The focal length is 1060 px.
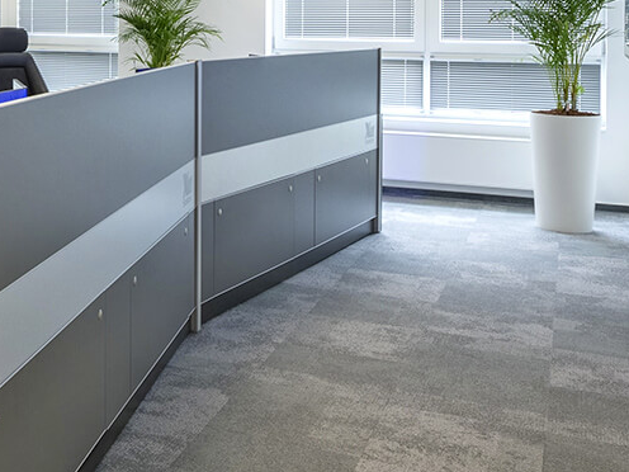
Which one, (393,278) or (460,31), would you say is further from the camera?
(460,31)

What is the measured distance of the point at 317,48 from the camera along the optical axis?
7.79 metres

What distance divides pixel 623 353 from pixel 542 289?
957mm

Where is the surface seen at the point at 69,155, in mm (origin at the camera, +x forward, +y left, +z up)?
(2419, 574, 189)

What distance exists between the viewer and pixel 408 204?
7.38 m

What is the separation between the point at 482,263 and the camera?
5.60 m

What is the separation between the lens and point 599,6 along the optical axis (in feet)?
20.9

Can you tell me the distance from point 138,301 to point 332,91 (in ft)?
8.38

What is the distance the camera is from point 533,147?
21.9ft

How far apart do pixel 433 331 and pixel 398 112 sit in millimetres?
3701

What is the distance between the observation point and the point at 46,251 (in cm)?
228

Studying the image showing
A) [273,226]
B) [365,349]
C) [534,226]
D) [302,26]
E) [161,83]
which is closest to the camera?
[161,83]

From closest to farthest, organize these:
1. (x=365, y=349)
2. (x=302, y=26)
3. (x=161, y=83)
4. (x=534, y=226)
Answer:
(x=161, y=83) → (x=365, y=349) → (x=534, y=226) → (x=302, y=26)

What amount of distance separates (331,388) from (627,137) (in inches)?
168

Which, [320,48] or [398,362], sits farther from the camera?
[320,48]

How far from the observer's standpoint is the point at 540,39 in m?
6.50

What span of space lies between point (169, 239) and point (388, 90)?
448 centimetres

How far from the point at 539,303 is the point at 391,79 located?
332 centimetres

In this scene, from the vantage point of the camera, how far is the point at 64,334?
2.44m

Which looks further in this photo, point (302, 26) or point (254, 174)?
point (302, 26)

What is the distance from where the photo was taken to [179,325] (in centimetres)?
390

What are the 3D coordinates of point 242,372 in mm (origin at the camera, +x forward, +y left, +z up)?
(3723, 256, -476)

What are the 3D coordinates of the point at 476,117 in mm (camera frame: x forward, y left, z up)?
(7672, -1106, 837)
